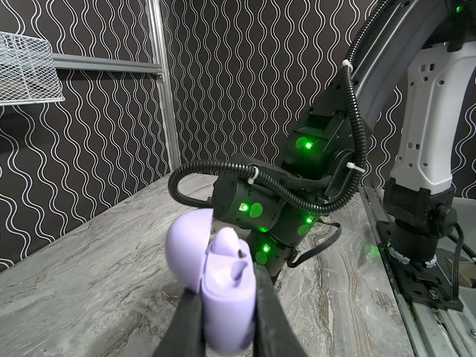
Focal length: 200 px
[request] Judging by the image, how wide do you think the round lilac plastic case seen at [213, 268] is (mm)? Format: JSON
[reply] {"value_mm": 22}
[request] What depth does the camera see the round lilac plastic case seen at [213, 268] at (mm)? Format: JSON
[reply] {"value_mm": 70}
